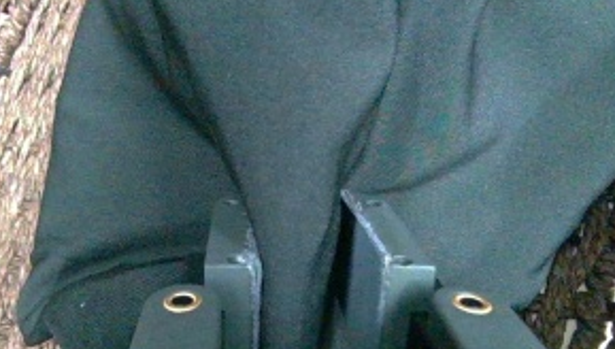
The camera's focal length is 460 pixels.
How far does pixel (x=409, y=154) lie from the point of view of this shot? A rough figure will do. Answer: Roughly 0.11 m from the viewpoint.
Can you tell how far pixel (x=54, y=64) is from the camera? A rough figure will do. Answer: Depth: 0.18 m.
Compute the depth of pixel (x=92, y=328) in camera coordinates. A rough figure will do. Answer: The camera is 0.09 m from pixel (x=92, y=328).
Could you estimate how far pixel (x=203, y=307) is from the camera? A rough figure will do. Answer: Close to 0.07 m.
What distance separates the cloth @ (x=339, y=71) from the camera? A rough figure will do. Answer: Approximately 0.10 m.
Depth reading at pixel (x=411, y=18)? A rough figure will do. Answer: The depth is 0.10 m.
